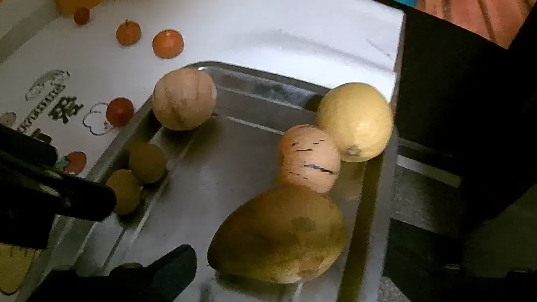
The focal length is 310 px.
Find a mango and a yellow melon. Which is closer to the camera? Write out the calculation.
Mango: at (280, 235), depth ≈ 14.2 cm
Yellow melon: at (355, 122), depth ≈ 20.0 cm
Compare the depths: 14.2 < 20.0
Closer: mango
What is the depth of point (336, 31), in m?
0.36
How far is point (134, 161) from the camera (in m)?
0.19
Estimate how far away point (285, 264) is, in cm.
14.2
